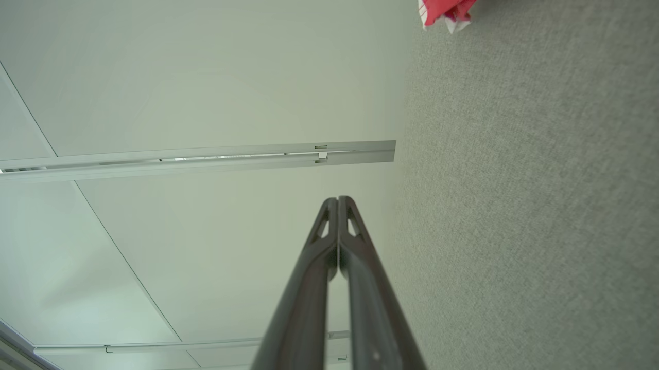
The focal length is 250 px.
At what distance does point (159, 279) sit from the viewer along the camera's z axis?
3.296 feet

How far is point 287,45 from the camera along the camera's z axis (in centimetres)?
59.9

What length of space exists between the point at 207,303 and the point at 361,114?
101.9cm

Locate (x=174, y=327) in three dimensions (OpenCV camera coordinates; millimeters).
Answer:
(-742, 688, 1202)

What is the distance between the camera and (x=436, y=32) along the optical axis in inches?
9.98

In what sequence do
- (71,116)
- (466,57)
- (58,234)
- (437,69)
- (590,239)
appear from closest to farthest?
(590,239)
(466,57)
(437,69)
(71,116)
(58,234)

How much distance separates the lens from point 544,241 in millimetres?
138

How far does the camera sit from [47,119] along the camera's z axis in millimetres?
664

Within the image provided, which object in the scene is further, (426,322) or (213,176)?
(213,176)

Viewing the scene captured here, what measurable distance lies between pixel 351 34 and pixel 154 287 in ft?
3.864

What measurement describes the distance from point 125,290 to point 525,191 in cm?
134.5

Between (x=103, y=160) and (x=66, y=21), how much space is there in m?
0.360

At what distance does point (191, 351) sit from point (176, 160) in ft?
3.684

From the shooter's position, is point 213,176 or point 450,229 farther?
point 213,176

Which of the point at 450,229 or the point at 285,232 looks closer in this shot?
the point at 450,229

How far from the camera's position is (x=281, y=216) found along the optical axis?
866mm

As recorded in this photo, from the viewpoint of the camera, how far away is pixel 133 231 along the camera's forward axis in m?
0.868

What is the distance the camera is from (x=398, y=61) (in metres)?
0.624

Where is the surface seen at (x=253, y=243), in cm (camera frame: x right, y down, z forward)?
(-27.1, 21.4, 92.4)

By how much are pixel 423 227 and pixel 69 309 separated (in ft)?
5.093

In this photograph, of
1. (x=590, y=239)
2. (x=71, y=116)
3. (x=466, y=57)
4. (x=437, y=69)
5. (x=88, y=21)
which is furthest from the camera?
(x=71, y=116)

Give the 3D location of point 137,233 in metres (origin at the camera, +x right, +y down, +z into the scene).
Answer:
(-0.663, 0.171, 0.871)

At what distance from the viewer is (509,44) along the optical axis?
15.6 cm
